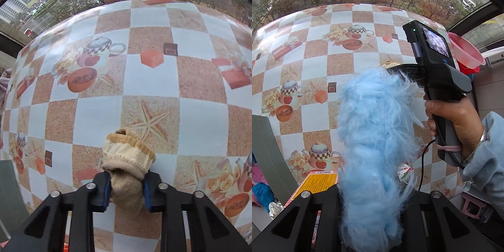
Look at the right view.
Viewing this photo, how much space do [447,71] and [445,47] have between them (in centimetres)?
9.4

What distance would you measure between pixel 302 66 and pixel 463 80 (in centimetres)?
32.6

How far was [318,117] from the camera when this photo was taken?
0.789 feet

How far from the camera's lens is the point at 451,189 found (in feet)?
1.085

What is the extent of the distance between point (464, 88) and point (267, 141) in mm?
361

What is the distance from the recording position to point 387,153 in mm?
60

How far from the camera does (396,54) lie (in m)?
0.285

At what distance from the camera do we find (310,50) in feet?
0.750

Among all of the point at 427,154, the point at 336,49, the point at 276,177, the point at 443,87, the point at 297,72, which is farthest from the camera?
the point at 427,154

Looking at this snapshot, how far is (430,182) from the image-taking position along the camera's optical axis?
31.0 cm

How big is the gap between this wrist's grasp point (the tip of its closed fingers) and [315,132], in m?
0.173

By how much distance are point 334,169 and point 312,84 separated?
0.206 metres

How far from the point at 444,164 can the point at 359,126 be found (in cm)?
36.6

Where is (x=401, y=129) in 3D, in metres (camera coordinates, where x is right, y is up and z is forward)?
(0.013, -0.002, 0.067)

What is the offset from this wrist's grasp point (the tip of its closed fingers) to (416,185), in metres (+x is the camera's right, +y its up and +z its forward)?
(0.122, -0.128, 0.171)

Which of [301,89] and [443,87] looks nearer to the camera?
[443,87]

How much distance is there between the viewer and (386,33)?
0.278 metres

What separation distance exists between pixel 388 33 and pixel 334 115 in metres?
0.287

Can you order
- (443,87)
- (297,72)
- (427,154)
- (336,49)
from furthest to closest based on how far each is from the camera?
(427,154) → (336,49) → (297,72) → (443,87)

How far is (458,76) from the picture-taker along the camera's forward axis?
3.99 inches

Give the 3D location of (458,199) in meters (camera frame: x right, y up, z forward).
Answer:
(0.344, -0.292, 0.338)

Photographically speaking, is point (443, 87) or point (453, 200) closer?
point (443, 87)

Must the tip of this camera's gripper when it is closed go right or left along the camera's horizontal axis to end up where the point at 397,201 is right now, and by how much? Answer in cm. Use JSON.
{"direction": "right", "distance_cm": 1.9}

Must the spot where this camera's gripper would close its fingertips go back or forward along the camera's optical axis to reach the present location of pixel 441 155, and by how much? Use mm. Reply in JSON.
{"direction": "forward", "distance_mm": 26}

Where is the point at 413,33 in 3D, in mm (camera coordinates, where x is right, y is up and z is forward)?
(51, 127, 122)

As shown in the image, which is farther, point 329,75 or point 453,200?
point 453,200

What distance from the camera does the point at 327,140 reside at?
0.804 feet
